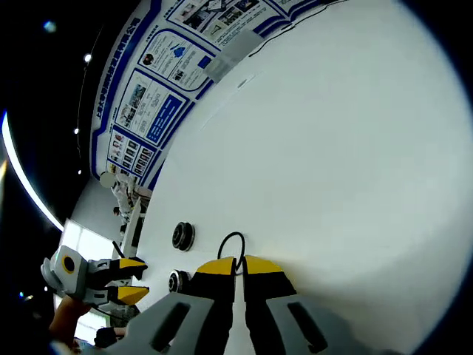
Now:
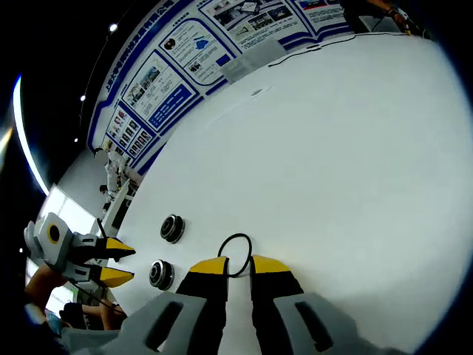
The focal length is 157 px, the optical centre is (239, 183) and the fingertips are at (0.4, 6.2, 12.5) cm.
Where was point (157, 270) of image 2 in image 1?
[174, 281]
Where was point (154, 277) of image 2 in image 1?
[172, 288]
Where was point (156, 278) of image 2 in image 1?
[174, 289]
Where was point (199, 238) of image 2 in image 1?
[209, 242]
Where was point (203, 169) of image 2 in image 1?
[203, 171]
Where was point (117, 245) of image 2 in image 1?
[129, 263]
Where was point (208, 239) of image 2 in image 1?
[216, 242]
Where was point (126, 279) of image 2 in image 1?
[143, 294]
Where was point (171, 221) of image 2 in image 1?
[180, 229]
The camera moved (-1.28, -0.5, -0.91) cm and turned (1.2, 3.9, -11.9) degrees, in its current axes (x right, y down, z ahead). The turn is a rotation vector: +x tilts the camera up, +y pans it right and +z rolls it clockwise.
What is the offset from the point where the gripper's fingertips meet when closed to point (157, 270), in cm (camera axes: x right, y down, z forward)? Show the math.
In image 1: (174, 281)
Lens distortion: too large to triangulate
Estimated depth ≈ 15.7 cm
Right of the camera ≈ -10.4 cm
Down from the camera ≈ 11.1 cm
Offset = (right, down, depth) - fingertips = (-10.4, 11.1, 15.7) - (0.4, 6.2, 12.5) = (-10.8, 4.9, 3.2) cm
Between the fingers? no
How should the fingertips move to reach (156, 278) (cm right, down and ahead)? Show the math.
In image 1: (174, 289)
Lens distortion: too large to triangulate
Estimated depth ≈ 15.1 cm
Right of the camera ≈ -10.5 cm
Down from the camera ≈ 12.1 cm
Offset = (right, down, depth) - fingertips = (-10.5, 12.1, 15.1) - (0.4, 6.2, 12.5) = (-10.9, 5.9, 2.6) cm
Between the fingers? no
